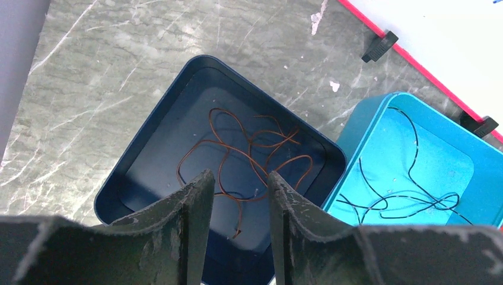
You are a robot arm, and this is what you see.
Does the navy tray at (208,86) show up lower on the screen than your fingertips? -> No.
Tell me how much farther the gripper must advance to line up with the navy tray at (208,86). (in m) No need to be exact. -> 0.15 meters.
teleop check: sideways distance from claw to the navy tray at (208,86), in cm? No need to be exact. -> Left: 4 centimeters.
